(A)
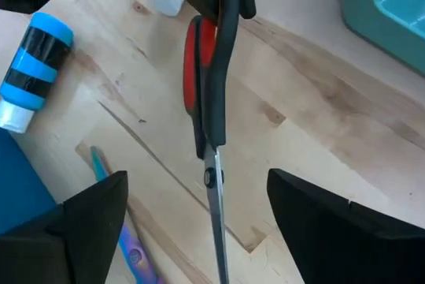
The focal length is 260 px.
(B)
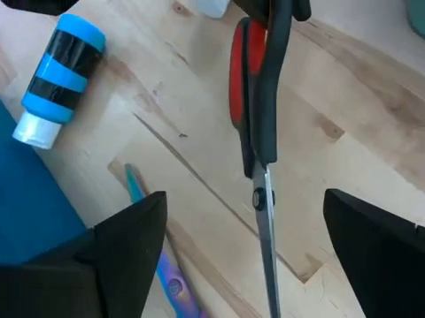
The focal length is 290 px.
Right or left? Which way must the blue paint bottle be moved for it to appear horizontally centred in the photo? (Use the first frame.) right
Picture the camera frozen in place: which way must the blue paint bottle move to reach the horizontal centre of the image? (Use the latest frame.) right
